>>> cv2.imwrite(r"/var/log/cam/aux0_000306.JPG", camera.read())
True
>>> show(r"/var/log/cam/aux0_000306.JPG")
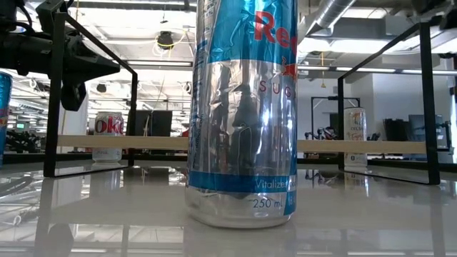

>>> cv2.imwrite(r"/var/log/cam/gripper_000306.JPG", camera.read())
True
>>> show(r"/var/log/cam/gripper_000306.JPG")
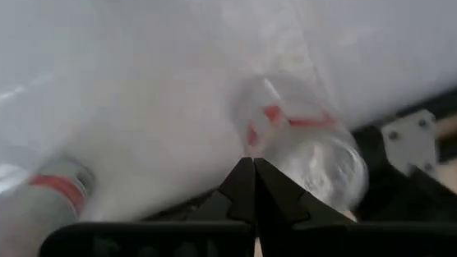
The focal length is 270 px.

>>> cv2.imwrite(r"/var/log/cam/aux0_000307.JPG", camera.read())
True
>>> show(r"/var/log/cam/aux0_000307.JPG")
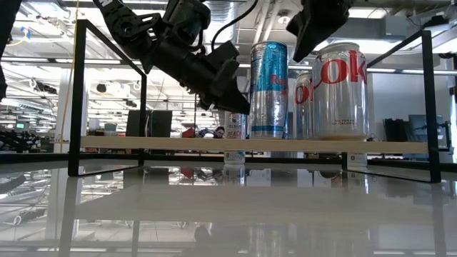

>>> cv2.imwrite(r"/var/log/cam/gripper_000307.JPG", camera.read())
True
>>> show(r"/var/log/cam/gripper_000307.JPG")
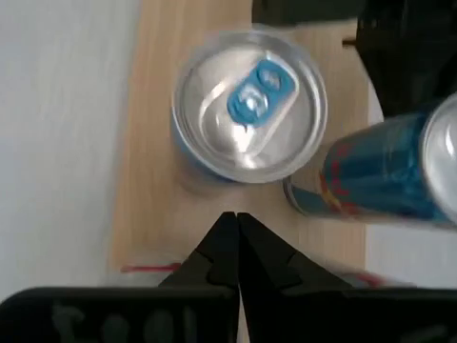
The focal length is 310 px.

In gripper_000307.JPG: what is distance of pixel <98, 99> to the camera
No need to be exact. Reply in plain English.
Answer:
The depth at pixel <98, 99> is 26 cm.
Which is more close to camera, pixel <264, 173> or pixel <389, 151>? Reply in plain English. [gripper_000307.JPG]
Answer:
From the camera's viewpoint, the closer of pixel <264, 173> and pixel <389, 151> is pixel <264, 173>.
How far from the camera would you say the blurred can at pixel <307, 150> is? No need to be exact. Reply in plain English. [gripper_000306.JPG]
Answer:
The camera is separated from the blurred can at pixel <307, 150> by 14 cm.
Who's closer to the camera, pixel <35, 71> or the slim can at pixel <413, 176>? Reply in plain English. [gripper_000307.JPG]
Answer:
Weighing pixel <35, 71> against the slim can at pixel <413, 176> for camera distance, the nearer is the slim can at pixel <413, 176>.
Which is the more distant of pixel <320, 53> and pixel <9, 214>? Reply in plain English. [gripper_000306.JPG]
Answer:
Between pixel <320, 53> and pixel <9, 214>, the greater distance from the camera belongs to pixel <320, 53>.
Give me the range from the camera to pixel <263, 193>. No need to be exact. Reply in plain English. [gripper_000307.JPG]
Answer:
In camera coordinates, pixel <263, 193> has a depth of 24 cm.
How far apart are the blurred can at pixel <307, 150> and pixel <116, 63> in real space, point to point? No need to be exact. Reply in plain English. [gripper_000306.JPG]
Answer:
The estimated distance from pixel <116, 63> to the blurred can at pixel <307, 150> is 18 cm.
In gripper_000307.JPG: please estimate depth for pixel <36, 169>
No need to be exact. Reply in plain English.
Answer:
The z-distance from the camera to pixel <36, 169> is 25 cm.
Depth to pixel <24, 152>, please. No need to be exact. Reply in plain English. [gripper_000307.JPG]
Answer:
The distance between the lens and pixel <24, 152> is 25 cm.
